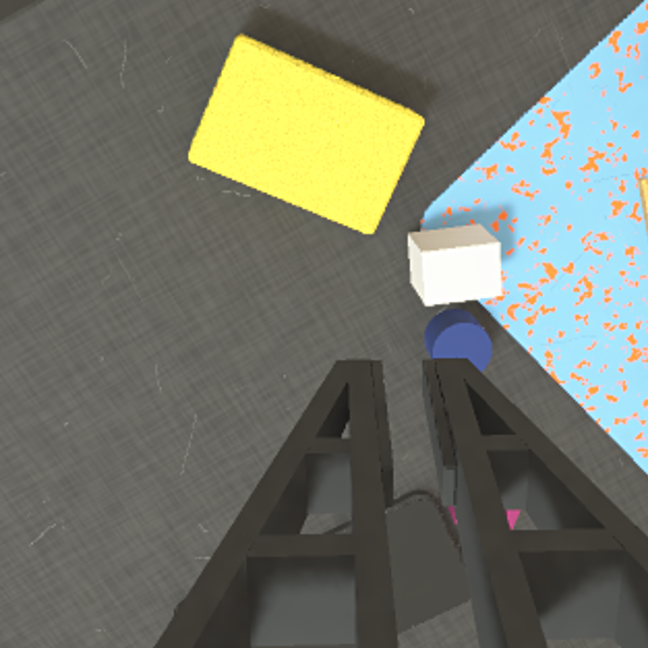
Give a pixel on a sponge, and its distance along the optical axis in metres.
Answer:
(305, 135), 0.422 metres

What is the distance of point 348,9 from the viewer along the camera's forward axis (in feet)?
1.438

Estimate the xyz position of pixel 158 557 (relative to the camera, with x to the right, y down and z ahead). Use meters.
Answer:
(-0.087, 0.123, 0.525)

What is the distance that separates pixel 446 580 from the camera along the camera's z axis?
53.8 centimetres

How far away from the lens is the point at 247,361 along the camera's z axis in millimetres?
492

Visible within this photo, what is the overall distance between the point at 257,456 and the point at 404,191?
159 mm

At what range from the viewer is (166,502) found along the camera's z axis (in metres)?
0.514

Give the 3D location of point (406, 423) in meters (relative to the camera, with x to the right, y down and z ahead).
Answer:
(0.044, 0.052, 0.513)

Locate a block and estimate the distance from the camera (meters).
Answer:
(454, 263), 0.444 meters

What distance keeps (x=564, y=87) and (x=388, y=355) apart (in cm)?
16.2

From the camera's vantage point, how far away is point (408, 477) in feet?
1.719

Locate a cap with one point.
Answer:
(458, 338)

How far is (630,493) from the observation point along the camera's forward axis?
1.778 ft

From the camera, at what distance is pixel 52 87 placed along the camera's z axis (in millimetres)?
438

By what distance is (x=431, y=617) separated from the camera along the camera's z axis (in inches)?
21.48
